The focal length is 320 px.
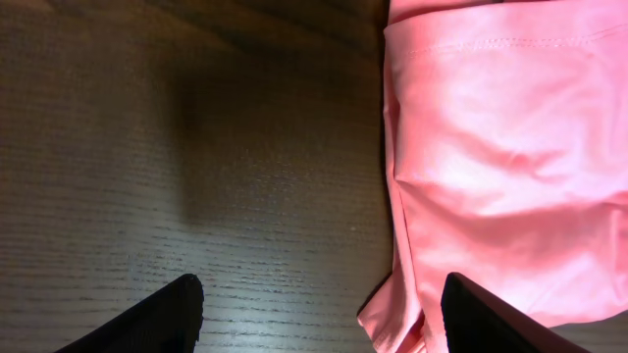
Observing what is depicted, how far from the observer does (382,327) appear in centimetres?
17.7

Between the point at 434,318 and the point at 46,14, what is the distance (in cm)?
22.3

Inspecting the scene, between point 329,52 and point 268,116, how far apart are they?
1.78 inches

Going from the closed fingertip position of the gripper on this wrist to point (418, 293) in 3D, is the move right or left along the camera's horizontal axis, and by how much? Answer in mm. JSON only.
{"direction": "right", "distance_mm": 53}

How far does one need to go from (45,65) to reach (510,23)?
207 mm

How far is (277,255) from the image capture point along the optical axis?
16.9 centimetres

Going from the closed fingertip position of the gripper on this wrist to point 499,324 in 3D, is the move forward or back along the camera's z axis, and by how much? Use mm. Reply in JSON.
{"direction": "back", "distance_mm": 29}

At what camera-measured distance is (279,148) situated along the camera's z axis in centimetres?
16.2

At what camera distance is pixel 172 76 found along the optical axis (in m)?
0.146

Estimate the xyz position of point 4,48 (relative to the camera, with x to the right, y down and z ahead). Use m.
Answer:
(-0.128, -0.053, 0.130)

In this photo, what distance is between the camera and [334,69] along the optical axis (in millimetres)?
164

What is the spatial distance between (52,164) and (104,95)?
3.8 cm

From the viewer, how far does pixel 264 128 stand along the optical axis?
0.159m

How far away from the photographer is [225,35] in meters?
0.150

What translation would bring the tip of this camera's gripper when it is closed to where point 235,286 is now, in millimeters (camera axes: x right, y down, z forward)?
(-41, 23, 71)

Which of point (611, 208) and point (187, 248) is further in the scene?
point (611, 208)

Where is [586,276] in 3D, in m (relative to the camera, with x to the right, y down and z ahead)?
(0.148, 0.054, 0.173)

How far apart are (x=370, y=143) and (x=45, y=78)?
15.2 cm

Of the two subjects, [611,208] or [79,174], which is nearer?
[79,174]

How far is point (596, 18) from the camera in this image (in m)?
0.144

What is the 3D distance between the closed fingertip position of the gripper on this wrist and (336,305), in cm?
9.5

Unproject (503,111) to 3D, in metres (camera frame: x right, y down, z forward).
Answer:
(0.092, -0.033, 0.156)

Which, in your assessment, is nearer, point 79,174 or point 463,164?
point 79,174

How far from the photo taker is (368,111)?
0.563 ft

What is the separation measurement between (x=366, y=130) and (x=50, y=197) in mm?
153
